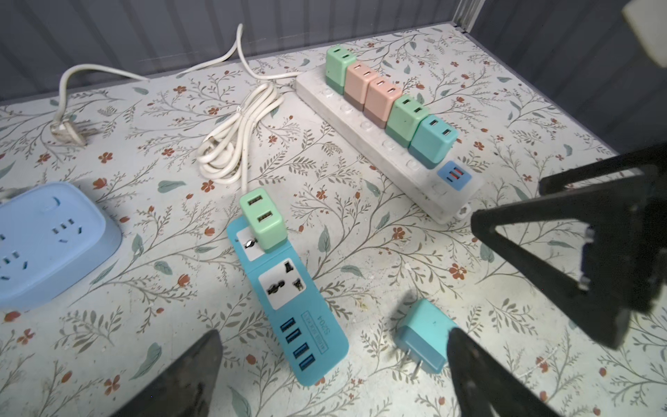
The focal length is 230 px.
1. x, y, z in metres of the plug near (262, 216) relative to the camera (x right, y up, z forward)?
(-0.060, -0.006, 0.198)
